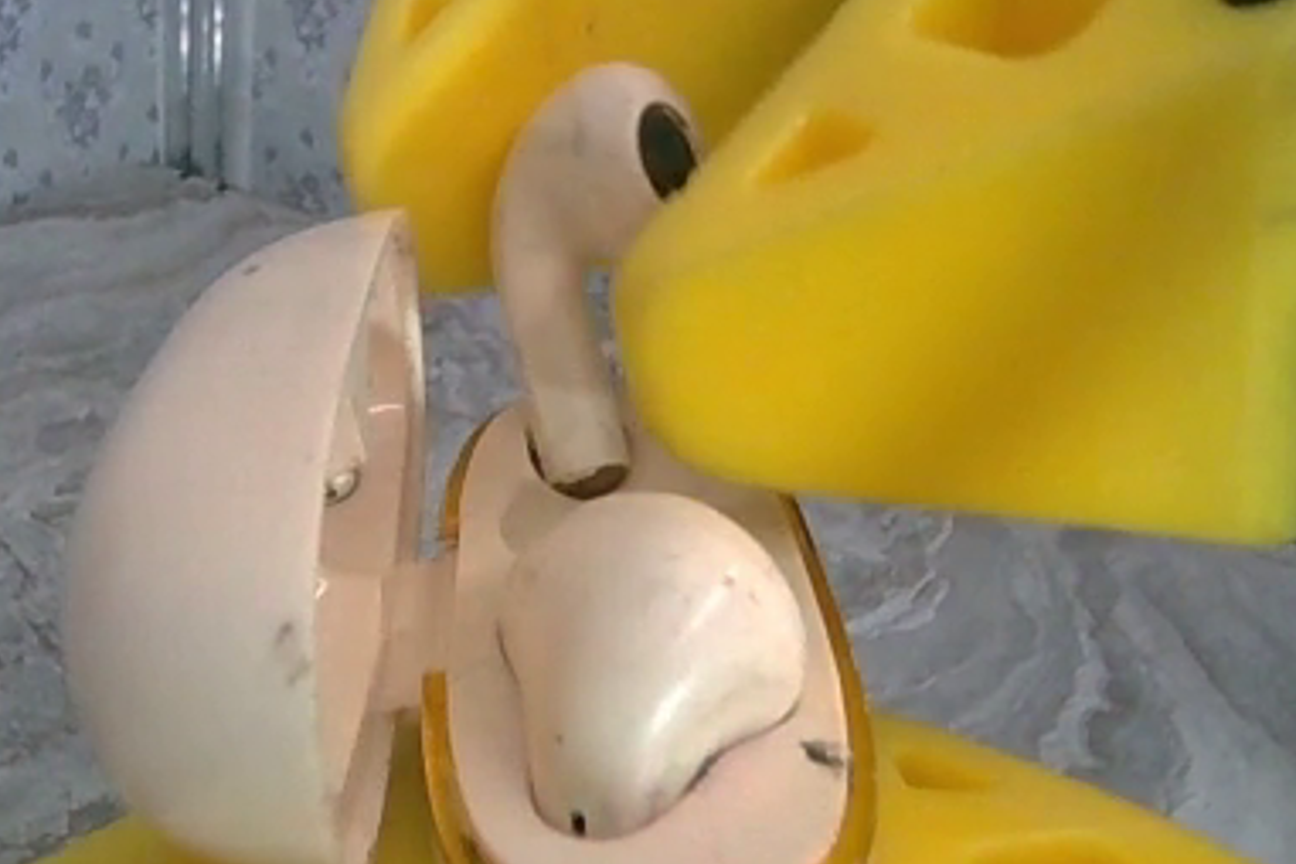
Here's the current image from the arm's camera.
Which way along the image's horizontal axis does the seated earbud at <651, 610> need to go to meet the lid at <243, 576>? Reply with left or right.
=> left
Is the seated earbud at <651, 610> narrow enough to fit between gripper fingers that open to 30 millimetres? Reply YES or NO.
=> YES
